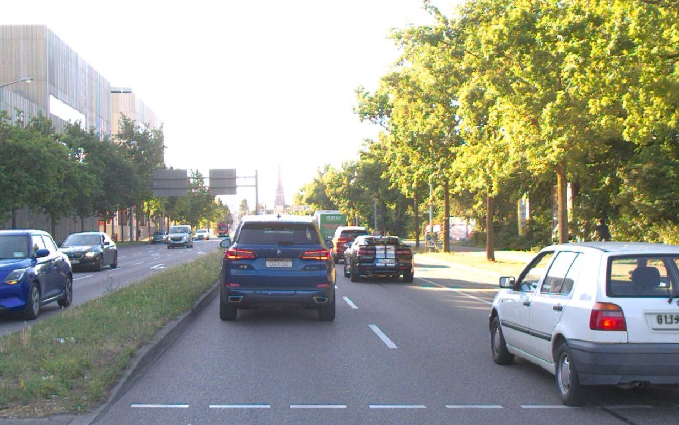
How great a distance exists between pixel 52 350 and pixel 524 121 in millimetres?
19849

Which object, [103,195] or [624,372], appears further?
[103,195]

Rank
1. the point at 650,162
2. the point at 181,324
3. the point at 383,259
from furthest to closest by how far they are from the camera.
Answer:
the point at 650,162
the point at 383,259
the point at 181,324

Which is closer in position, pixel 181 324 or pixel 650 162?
pixel 181 324

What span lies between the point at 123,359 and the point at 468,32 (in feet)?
70.1

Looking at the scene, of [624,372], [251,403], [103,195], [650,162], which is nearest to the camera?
[624,372]

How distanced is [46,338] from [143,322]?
2.25 m

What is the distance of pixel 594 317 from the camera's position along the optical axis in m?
7.54

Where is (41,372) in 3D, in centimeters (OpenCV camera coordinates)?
(-282, 143, 829)

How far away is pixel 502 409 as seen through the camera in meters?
7.77

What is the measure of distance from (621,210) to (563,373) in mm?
35553

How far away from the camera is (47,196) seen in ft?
197

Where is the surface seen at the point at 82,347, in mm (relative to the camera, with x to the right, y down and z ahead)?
(-2880, 1436, 9845)

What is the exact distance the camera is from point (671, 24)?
1861cm

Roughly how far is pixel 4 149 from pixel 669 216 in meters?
38.7

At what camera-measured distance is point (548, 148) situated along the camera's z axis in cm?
2579

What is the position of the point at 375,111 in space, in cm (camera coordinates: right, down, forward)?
(196, -526, 4896)

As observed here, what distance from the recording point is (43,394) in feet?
24.2

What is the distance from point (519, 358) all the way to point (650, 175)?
28598mm

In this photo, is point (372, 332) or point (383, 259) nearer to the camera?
point (372, 332)

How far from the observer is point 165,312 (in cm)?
1391

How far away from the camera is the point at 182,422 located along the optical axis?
7120 millimetres

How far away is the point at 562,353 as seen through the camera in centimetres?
818
